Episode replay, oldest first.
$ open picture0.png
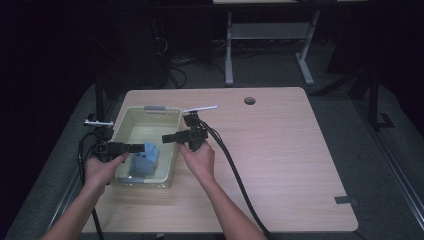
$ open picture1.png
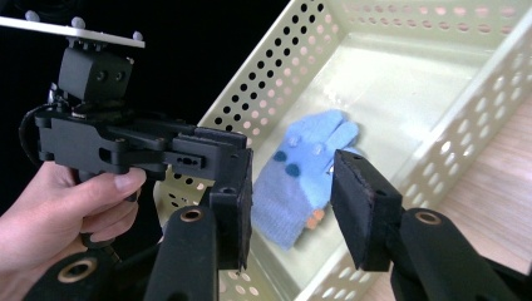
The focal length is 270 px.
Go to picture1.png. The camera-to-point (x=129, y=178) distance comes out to 6.9 inches.
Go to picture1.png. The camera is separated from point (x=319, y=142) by 10.1 inches.
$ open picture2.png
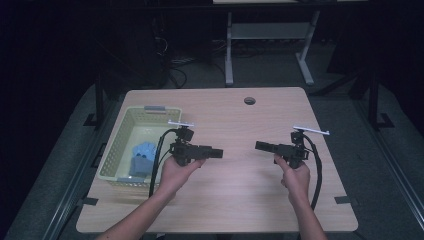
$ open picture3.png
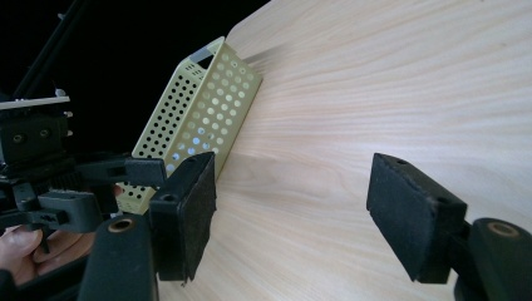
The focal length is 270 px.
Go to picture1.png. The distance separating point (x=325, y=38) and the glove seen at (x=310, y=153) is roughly 5.9 inches.
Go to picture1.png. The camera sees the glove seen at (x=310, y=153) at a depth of 9.9 inches.
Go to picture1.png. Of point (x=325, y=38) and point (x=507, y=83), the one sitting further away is point (x=325, y=38).
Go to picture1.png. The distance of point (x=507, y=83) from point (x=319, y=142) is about 5.4 inches.
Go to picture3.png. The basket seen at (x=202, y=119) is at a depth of 14.3 inches.
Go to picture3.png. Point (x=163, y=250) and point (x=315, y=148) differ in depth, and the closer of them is point (x=163, y=250).
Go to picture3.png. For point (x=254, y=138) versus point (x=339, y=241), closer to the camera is point (x=339, y=241).
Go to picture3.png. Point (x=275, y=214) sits 10.5 inches from the camera.
